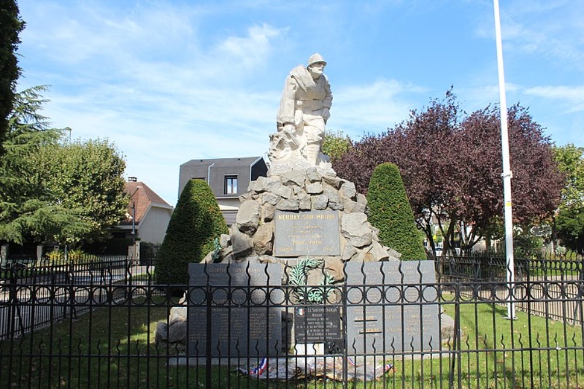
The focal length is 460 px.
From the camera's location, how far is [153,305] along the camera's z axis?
177 inches

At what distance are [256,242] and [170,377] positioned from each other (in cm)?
314

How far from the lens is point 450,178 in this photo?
52.2 ft

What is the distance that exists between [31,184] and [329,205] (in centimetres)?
1863

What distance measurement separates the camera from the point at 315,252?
8.72 m

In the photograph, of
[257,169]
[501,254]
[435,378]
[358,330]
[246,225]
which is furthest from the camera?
[257,169]

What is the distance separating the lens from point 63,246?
2817 centimetres

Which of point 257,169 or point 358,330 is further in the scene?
point 257,169

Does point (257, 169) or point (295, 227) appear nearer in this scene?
point (295, 227)

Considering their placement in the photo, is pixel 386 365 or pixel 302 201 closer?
pixel 386 365

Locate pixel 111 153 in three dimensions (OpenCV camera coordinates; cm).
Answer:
(-1145, -257, 2922)

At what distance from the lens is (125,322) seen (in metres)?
10.2

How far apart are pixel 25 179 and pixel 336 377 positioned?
71.6 feet

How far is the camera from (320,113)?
35.3 feet

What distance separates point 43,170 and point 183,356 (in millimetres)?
26476

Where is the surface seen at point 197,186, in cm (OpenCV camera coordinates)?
(-290, -26, 1407)

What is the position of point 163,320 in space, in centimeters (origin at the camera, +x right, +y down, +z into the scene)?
(-284, 278, 1018)

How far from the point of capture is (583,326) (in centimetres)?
471

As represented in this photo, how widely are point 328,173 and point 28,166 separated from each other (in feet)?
59.6

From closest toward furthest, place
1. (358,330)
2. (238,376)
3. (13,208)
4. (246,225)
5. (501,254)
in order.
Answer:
(238,376), (358,330), (246,225), (501,254), (13,208)

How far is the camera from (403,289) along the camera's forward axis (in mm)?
4617

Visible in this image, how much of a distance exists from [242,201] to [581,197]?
30060 mm

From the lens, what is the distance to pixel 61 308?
1191 cm
